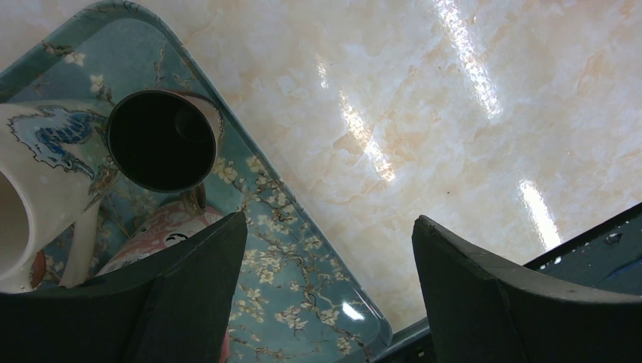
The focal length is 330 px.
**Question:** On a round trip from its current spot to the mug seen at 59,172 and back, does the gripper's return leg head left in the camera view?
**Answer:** no

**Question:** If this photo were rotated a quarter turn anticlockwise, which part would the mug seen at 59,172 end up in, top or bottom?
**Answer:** bottom

